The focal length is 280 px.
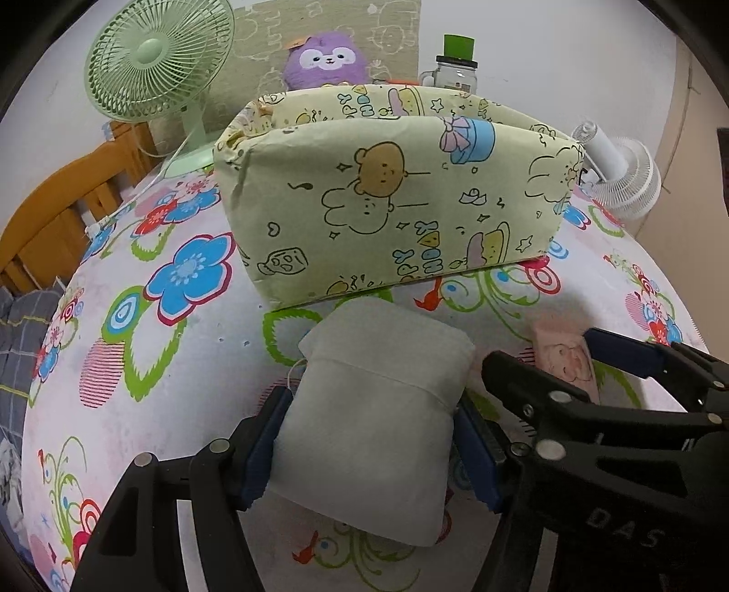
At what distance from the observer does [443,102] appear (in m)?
0.195

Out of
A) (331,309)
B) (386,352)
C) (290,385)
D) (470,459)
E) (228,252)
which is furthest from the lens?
(228,252)

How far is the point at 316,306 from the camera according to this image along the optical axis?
0.518ft

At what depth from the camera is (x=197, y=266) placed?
18.2 centimetres

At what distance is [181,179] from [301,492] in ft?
1.371

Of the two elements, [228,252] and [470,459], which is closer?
[470,459]

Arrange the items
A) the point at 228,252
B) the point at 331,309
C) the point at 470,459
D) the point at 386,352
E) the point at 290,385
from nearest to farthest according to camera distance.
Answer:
1. the point at 470,459
2. the point at 386,352
3. the point at 290,385
4. the point at 331,309
5. the point at 228,252

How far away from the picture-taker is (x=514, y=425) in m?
0.115

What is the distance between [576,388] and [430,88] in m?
0.257

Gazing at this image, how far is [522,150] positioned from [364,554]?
0.189 meters

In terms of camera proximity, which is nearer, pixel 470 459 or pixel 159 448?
pixel 470 459

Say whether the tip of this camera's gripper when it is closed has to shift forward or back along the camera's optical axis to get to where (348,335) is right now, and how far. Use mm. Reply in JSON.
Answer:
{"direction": "back", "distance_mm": 23}

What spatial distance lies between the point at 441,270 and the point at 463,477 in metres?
0.112

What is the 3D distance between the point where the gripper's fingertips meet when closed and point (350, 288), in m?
0.056

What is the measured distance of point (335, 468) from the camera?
3.19 inches

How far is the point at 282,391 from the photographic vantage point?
10.2cm

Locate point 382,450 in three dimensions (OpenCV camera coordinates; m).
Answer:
(0.005, 0.043, 0.084)

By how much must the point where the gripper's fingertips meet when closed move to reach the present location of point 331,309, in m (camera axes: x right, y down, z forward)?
(-0.020, -0.039, 0.026)

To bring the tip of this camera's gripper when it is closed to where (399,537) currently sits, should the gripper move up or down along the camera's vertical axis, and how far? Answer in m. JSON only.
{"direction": "down", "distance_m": 0.042}

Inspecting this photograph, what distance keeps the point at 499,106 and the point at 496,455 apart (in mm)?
235

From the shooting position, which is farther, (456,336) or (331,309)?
(331,309)

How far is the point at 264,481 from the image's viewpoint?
75mm

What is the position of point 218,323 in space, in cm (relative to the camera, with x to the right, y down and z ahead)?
(-9.0, 0.3, 15.2)

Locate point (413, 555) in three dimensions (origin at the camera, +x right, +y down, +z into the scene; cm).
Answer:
(1.9, 9.7, 8.3)

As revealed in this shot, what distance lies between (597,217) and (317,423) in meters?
0.371

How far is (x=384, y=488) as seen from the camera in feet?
0.258

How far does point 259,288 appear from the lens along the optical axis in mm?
137
